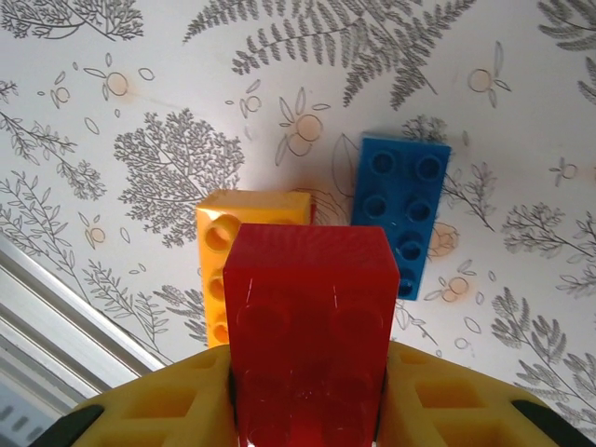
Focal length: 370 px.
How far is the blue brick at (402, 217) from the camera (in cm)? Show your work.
Physical span ≈ 3.1 cm
Edges: (353, 206), (433, 224)
Span in the image = √((433 - 353)² + (224 - 206)²) = 82 px
Depth = focal length · physical span / span in the image = 370 · 3.1 / 82 = 14.0 cm
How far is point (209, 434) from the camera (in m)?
0.063
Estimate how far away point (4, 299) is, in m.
0.195
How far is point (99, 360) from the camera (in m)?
0.204
